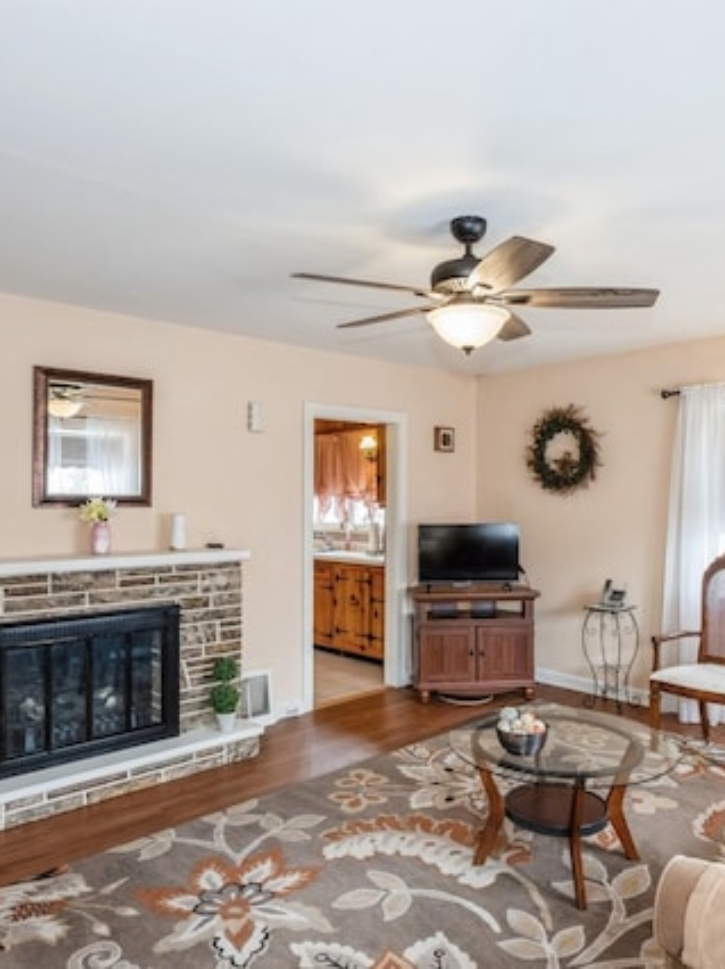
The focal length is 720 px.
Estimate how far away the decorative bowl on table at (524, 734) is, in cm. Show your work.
Opposite edges: (494, 729), (547, 729)
Physical size ≈ 22.1 cm
Size in pixels = 547 − 494 = 53 px
Distance = focal length × physical size ÷ size in pixels = 720 × 22.1 ÷ 53 = 300.2 cm
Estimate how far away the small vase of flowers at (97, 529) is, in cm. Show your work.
Opposite edges: (98, 497), (91, 554)
Physical size ≈ 31.5 cm
Size in pixels = √((98 − 91)² + (554 − 497)²) = 57 px
Distance = focal length × physical size ÷ size in pixels = 720 × 31.5 ÷ 57 = 397.9 cm
